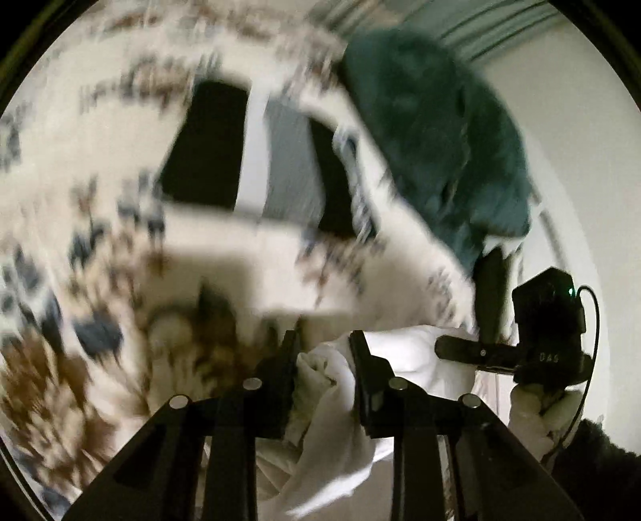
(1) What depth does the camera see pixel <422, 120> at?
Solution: About 45.4 centimeters.
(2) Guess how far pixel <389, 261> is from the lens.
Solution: About 41.5 centimeters.
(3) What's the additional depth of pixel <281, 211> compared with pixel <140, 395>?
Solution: About 12.1 centimeters.
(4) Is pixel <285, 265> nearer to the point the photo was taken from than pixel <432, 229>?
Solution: Yes.
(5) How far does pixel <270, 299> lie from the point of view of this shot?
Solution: About 26.3 centimeters.
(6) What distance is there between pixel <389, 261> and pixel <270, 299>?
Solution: About 23.5 centimeters.
